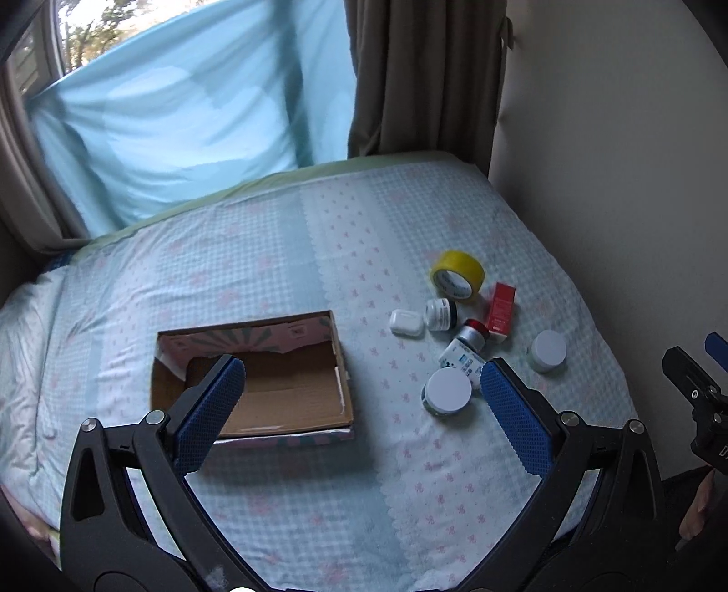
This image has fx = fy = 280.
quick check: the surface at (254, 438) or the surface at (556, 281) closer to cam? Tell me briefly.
Should be the surface at (254, 438).
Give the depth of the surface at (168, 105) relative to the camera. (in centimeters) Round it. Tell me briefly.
Around 65 cm.
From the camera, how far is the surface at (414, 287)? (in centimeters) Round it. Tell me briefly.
Roughly 54 cm from the viewpoint.
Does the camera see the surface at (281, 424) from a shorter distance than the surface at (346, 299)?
yes
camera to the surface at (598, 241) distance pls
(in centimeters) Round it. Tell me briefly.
I'd say 53 cm.
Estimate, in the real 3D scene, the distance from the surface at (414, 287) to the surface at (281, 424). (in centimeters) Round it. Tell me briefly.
~35 cm
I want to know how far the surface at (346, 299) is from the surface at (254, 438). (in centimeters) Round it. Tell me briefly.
30 cm or so.
